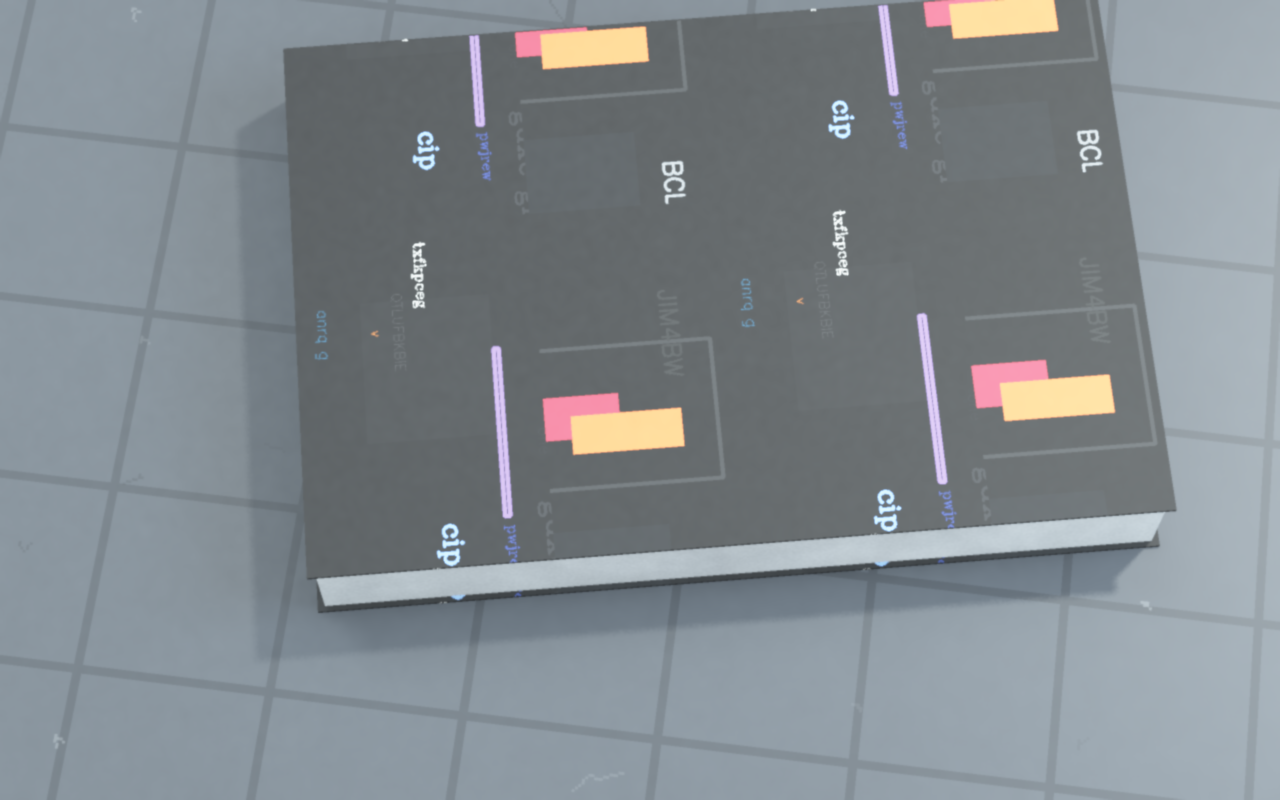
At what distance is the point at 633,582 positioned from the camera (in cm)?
81.0

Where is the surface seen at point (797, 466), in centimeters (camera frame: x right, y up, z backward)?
(4.0, -1.7, -79.2)

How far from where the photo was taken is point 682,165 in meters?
0.823

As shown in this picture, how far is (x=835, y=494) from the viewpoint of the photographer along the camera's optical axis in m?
0.789

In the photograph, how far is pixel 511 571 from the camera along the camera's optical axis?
2.605 ft

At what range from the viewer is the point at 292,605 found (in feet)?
2.653

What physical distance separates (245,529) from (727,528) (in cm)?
13.0

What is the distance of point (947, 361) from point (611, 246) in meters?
0.093

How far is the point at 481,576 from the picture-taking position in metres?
0.796

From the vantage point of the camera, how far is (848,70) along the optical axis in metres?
0.833

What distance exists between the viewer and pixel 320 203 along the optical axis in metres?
0.819

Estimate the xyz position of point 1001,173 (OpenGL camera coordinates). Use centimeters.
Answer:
(9.6, 6.0, -82.2)

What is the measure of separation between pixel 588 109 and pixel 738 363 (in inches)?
3.28

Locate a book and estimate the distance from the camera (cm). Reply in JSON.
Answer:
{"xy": [716, 302], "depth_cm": 80.8}

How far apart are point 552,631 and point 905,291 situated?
0.128 m
